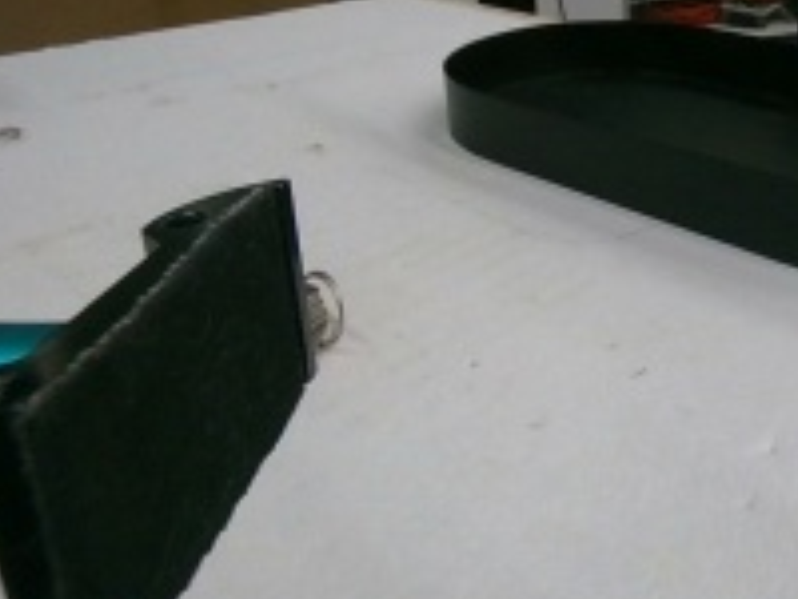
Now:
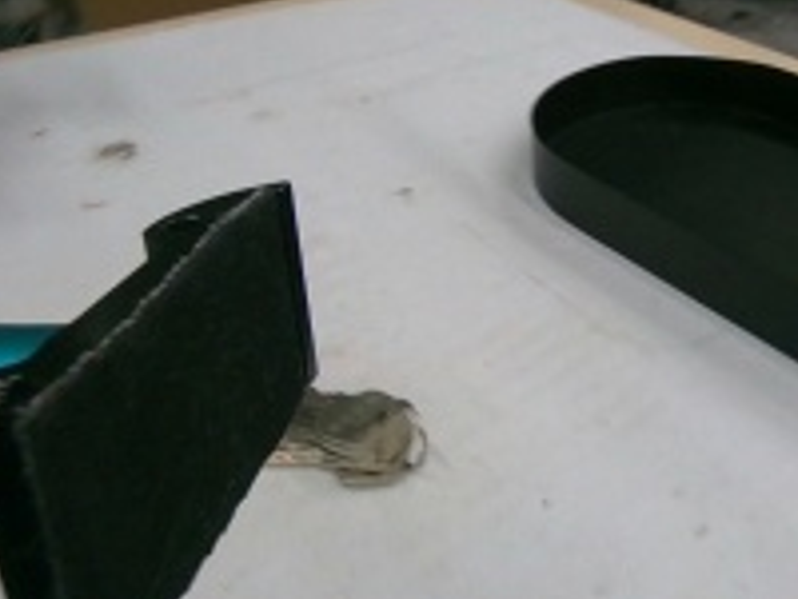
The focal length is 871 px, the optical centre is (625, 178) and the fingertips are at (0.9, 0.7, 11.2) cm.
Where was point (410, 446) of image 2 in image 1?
[323, 327]
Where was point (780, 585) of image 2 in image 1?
[724, 406]
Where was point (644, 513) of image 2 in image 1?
[579, 363]
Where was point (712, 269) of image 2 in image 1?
[634, 168]
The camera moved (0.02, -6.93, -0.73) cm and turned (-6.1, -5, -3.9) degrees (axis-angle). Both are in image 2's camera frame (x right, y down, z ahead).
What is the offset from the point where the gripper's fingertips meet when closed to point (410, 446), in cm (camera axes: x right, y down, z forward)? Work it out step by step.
Match in image 1: (323, 327)
Lens distortion: small
Without the rotation = (323, 327) rotated by (6.1, 5, 3.9) degrees = (403, 213)
Shift in y = 213 − 446 = -233 px
Pixels from centre = 213 − 178 = 35 px
Depth = (focal length × move down − pixels from centre × move ahead) ÷ shift = (871 × (-6.93) − 35 × (-0.73)) ÷ (-233) = (-6036.03 − (-25.55)) ÷ (-233) = -6010.48 ÷ (-233) = 25.8 cm
Right of the camera = (x − centre x) × depth ÷ focal length = (410 − 625) × 25.8 ÷ 871 = -6.4 cm
Down from the camera = (y − centre y) × depth ÷ focal length = (446 − 178) × 25.8 ÷ 871 = 7.9 cm
Offset = (right, down, depth) − fingertips = (-6.4, 7.9, 25.8) − (0.9, 0.7, 11.2) = (-7.3, 7.2, 14.6) cm
Between the fingers? no
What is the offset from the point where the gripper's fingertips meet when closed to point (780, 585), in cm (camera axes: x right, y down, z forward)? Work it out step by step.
Match in image 1: (724, 406)
Lens distortion: small
Without the rotation = (724, 406) rotated by (6.1, 5, 3.9) degrees = (786, 320)
Shift in y = 320 − 585 = -265 px
Pixels from centre = 320 − 178 = 142 px
Depth = (focal length × move down − pixels from centre × move ahead) ÷ shift = (871 × (-6.93) − 142 × (-0.73)) ÷ (-265) = (-6036.03 − (-103.66)) ÷ (-265) = -5932.37 ÷ (-265) = 22.4 cm
Right of the camera = (x − centre x) × depth ÷ focal length = (780 − 625) × 22.4 ÷ 871 = 4.0 cm
Down from the camera = (y − centre y) × depth ÷ focal length = (585 − 178) × 22.4 ÷ 871 = 10.5 cm
Offset = (right, down, depth) − fingertips = (4.0, 10.5, 22.4) − (0.9, 0.7, 11.2) = (3.1, 9.8, 11.2) cm
Between the fingers? no
